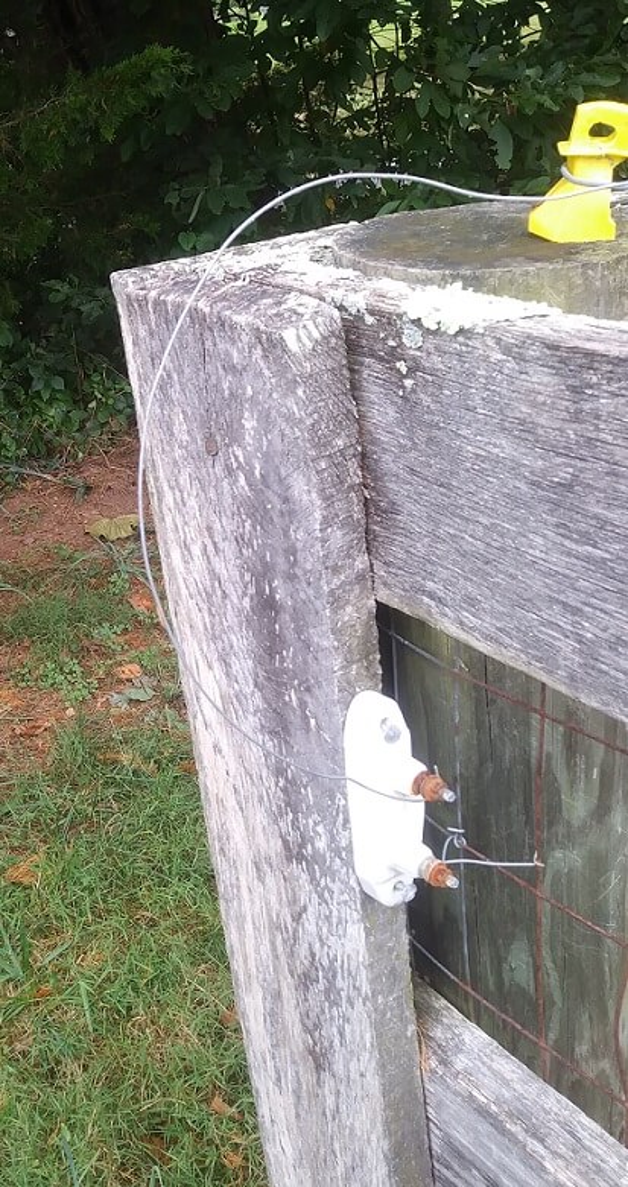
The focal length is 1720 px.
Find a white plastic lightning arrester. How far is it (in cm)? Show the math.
Position in the image: (390, 803)
Endpoints: (371, 692), (406, 902)
Size in the image = sqrt((406 - 371)^2 + (902 - 692)^2) = 213 px
Actual size: about 10.5 cm
Distance from the camera = focal length * actual size / size in the image = 1720 * 10.5 / 213 = 84.8 cm
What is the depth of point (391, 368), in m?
0.77
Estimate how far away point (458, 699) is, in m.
0.87
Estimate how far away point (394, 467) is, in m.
0.79
